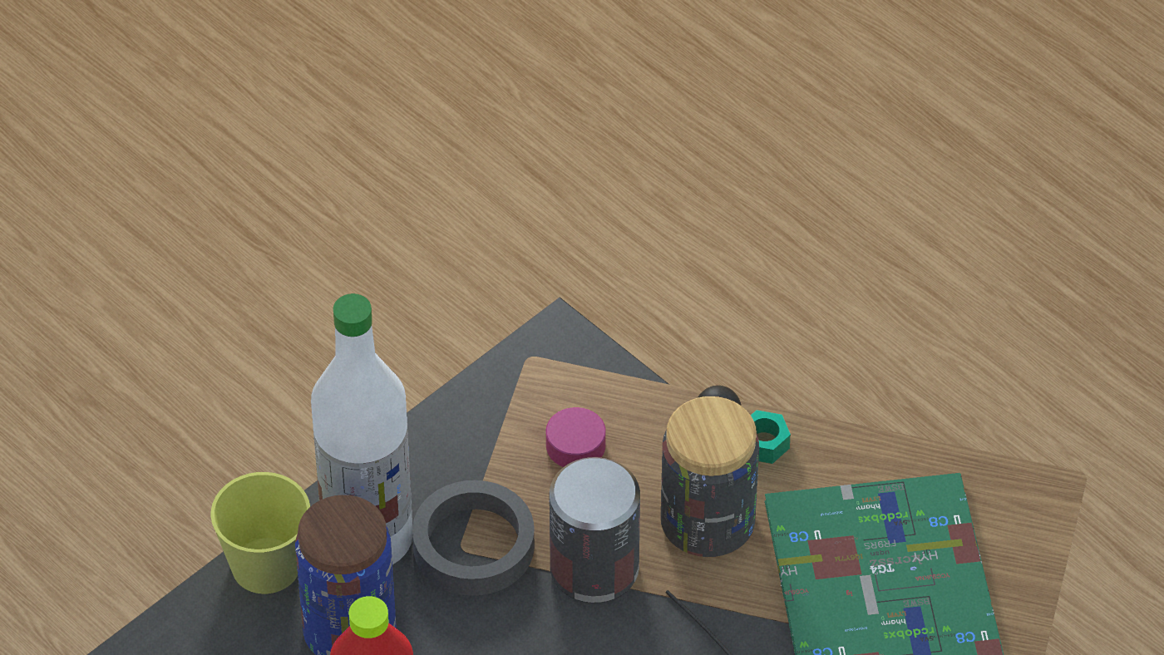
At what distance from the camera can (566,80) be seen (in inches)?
194.44

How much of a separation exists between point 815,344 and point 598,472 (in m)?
1.315

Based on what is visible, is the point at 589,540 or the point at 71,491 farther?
the point at 71,491

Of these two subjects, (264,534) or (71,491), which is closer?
(264,534)

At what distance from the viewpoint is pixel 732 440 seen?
3.399 m

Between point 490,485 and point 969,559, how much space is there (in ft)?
1.328

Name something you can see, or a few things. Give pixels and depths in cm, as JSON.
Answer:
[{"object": "bottle", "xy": [363, 425], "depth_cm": 332.7}]

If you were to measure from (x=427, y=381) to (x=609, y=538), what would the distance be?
1294 millimetres

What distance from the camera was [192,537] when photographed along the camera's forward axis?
452.2 centimetres

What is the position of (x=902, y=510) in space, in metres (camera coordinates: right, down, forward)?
(0.269, 0.154, 3.501)

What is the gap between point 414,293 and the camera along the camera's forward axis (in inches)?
186.42

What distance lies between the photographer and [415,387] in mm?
4651

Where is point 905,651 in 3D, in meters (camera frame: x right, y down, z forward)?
(0.264, 0.264, 3.412)

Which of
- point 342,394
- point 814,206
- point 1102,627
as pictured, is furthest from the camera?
point 814,206

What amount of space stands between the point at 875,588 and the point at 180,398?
1382 millimetres

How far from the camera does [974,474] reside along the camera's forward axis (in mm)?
3538

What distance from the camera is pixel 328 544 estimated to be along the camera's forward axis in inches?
130.58

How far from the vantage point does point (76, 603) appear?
14.657 feet
